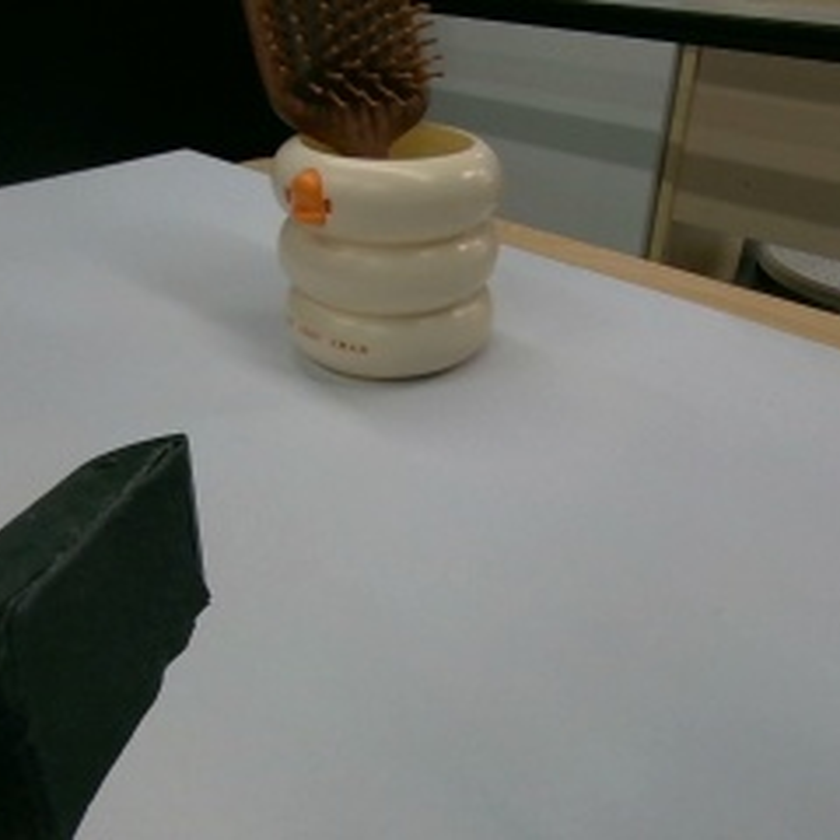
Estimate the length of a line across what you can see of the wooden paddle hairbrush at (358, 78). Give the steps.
Real size ≈ 7.4 cm
Endpoints: (264, 78), (428, 78)
Apparent size = 428 − 264 = 164 px
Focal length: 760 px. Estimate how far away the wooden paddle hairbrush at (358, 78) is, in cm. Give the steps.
Depth = focal length × real size ÷ apparent size = 760 × 7.4 ÷ 164 = 34.3 cm
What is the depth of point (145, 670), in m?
0.081
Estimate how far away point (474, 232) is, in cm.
33.7
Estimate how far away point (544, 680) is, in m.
0.217
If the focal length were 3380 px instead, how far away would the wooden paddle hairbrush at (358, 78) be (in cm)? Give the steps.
Depth = focal length × real size ÷ apparent size = 3380 × 7.4 ÷ 164 = 152.5 cm
